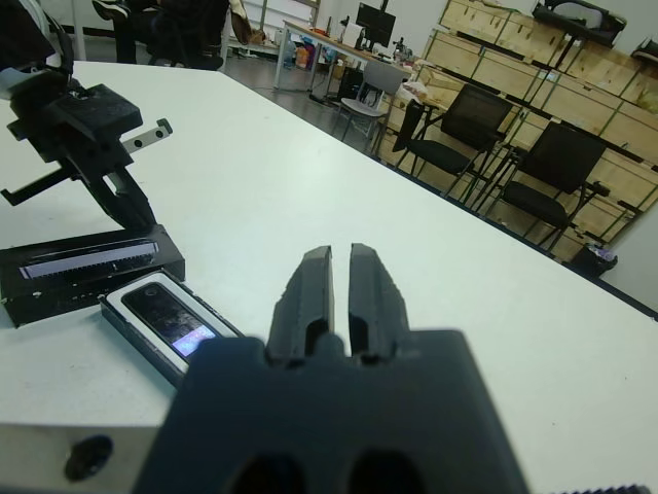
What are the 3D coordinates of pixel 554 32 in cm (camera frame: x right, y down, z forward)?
(167.0, -180.0, 230.5)

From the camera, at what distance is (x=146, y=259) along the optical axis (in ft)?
0.808

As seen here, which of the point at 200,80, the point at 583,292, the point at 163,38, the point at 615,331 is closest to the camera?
the point at 615,331

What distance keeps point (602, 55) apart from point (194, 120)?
3.037m

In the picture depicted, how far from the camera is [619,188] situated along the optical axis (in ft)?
7.238

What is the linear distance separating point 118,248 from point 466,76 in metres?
3.304

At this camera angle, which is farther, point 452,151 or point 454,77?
point 454,77

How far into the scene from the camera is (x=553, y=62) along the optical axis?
2363 mm

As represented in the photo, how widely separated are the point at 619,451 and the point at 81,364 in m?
0.455

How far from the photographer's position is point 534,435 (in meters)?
0.264

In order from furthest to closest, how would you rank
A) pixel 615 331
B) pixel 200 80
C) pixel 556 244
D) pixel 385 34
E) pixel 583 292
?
pixel 385 34 → pixel 556 244 → pixel 200 80 → pixel 583 292 → pixel 615 331

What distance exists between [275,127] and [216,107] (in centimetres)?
12.4

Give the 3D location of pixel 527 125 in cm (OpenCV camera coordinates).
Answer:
(151.5, -112.0, 244.3)

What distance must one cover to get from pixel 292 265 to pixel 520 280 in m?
0.360

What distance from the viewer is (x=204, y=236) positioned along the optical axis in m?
0.327

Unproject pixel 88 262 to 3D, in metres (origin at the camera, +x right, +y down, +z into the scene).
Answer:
(-0.187, -0.001, 0.226)

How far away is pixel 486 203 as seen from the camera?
8.511 feet

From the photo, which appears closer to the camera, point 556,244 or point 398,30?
point 556,244

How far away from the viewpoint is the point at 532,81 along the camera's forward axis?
8.084 feet

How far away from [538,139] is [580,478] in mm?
2602

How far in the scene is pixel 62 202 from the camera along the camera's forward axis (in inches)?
11.87

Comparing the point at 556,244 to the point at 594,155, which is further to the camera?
the point at 556,244

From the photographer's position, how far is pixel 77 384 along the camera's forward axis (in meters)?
0.187
